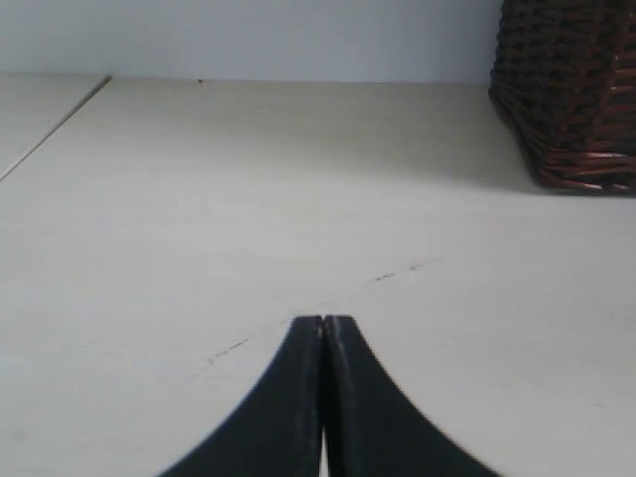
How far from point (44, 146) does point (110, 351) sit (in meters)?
0.308

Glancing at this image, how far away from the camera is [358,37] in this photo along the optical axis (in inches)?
25.06

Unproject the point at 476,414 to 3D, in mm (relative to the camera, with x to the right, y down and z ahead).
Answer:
(86, 95, 298)

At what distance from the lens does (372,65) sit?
0.655 m

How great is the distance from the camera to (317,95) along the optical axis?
0.639 meters

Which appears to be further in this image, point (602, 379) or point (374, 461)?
point (602, 379)

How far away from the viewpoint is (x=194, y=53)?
666 millimetres

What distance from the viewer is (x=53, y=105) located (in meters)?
0.625

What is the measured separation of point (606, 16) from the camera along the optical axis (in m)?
0.373

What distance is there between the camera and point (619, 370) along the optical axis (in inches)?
12.50

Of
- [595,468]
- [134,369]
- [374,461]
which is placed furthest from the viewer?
[134,369]

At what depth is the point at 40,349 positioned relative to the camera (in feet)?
1.123

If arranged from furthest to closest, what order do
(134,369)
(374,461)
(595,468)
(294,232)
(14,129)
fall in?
(14,129) > (294,232) > (134,369) > (595,468) > (374,461)

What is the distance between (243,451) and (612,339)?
33.0 centimetres

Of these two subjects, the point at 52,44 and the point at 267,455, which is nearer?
the point at 267,455

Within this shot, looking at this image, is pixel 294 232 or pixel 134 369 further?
pixel 294 232

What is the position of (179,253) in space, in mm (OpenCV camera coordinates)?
(-106, 11, 411)

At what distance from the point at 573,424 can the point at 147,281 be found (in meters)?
0.283

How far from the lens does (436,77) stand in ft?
2.158

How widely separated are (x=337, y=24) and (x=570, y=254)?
38.8cm

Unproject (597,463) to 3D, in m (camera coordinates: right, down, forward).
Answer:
(0.139, 0.112, 0.275)

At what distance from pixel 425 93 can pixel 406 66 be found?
44mm

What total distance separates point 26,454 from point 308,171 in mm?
309
